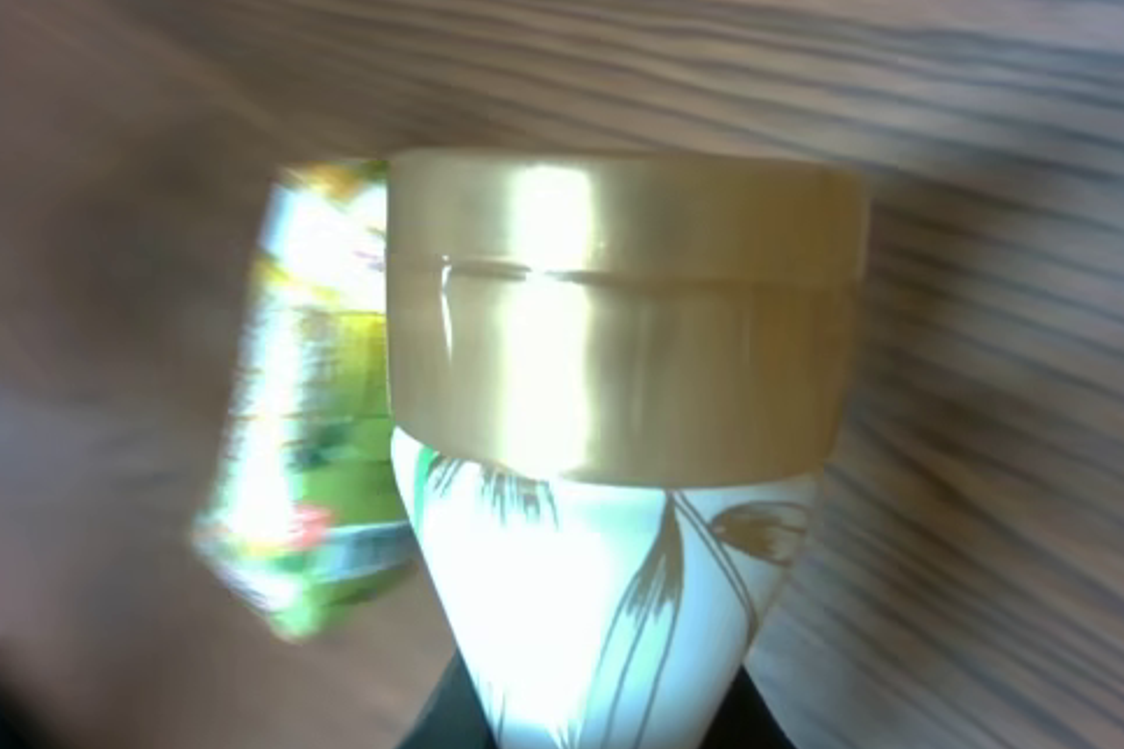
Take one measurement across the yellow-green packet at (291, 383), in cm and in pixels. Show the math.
True size: about 14.7 cm
Opposite edges: (275, 189), (312, 634)
Size in the image = sqrt((312 - 275)^2 + (634 - 189)^2) = 447 px
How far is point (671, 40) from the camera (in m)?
0.184
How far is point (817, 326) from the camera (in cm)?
6.8
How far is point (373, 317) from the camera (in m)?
0.197
